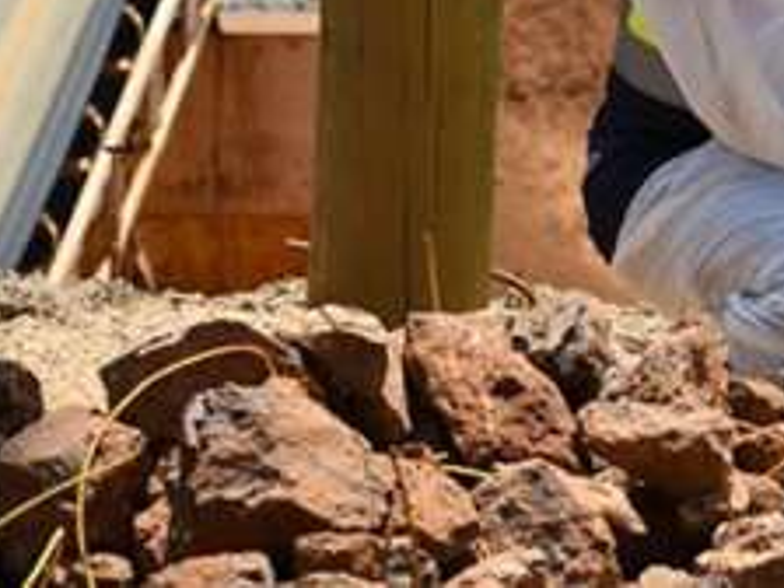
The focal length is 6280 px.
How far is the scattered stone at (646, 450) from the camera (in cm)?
673.1
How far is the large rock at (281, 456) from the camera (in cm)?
634.7
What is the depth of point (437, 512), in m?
6.361
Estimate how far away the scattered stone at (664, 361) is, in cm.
714.5
